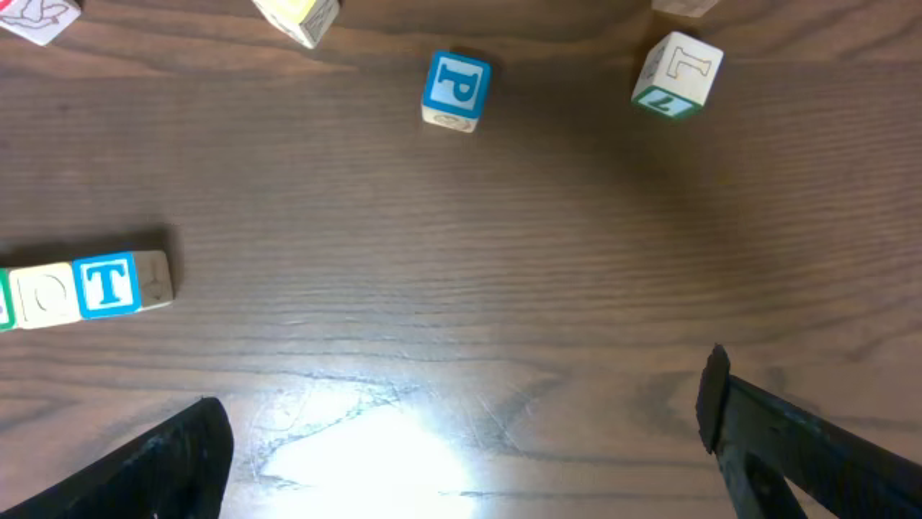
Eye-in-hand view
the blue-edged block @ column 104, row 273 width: 1.1 in.
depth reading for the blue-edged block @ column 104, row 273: 9.0 in.
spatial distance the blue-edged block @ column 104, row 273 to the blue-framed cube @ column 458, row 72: 8.0 in.
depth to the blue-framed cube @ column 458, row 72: 9.3 in.
